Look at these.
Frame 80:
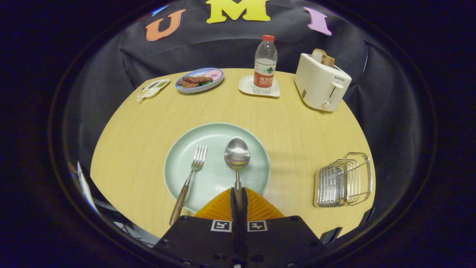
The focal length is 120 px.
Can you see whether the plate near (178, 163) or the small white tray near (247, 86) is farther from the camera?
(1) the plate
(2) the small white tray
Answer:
(2) the small white tray
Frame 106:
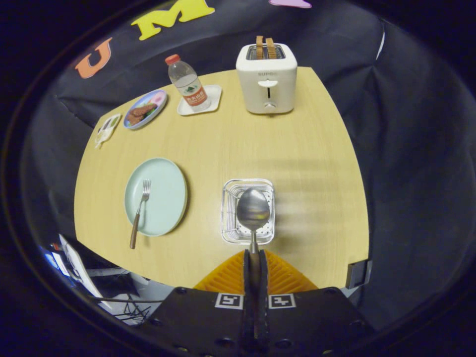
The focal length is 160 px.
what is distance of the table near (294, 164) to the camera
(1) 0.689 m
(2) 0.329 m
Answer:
(2) 0.329 m
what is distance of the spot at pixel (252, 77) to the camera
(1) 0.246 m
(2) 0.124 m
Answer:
(1) 0.246 m
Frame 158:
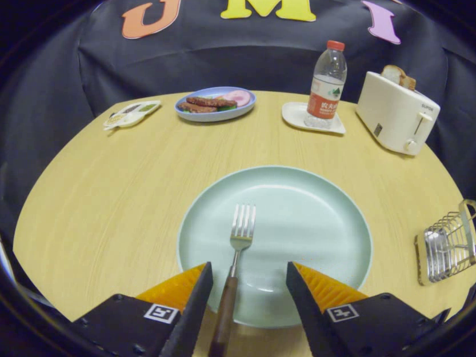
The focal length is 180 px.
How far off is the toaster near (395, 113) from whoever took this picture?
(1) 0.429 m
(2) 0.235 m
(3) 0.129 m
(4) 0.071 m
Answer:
(2) 0.235 m
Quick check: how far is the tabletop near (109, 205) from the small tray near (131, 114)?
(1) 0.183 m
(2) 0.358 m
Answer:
(2) 0.358 m
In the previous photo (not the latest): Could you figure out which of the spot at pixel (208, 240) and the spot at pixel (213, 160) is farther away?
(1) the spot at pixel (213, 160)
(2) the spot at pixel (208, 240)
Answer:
(1) the spot at pixel (213, 160)
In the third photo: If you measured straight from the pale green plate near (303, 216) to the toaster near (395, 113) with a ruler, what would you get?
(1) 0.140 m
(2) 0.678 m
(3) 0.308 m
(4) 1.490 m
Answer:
(3) 0.308 m
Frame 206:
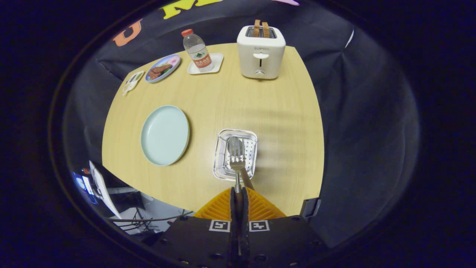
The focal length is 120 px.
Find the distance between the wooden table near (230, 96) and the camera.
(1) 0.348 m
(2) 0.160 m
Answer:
(1) 0.348 m
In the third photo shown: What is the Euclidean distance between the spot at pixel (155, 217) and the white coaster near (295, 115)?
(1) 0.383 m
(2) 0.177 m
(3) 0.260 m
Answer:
(1) 0.383 m
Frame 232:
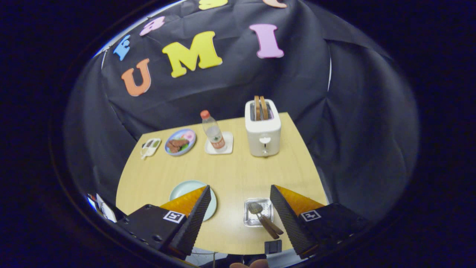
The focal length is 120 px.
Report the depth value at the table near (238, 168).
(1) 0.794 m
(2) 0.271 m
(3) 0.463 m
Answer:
(3) 0.463 m
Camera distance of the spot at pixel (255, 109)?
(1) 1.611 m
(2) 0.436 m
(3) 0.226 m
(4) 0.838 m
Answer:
(2) 0.436 m
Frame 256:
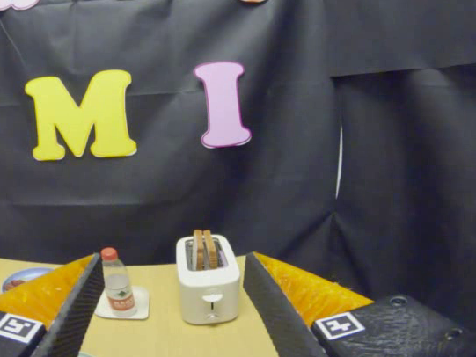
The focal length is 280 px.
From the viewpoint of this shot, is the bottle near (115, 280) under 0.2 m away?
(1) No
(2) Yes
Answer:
(1) No
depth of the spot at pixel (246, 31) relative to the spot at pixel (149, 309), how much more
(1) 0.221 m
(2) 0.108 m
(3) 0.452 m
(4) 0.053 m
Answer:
(1) 0.221 m
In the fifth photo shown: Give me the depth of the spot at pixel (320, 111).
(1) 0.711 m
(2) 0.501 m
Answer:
(1) 0.711 m
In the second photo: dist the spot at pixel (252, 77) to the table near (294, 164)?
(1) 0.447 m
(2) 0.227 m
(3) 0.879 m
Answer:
(2) 0.227 m
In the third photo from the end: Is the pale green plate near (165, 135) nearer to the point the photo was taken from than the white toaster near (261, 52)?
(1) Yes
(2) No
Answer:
(2) No
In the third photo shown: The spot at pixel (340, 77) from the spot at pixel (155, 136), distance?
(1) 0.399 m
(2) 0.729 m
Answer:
(1) 0.399 m
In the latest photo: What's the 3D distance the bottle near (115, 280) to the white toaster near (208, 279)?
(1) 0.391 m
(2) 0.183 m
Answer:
(2) 0.183 m
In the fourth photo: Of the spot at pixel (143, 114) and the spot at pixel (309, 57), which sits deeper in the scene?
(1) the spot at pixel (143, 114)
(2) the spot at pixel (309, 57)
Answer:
(2) the spot at pixel (309, 57)
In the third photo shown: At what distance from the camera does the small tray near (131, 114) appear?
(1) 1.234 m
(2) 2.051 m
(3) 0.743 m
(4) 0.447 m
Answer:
(4) 0.447 m
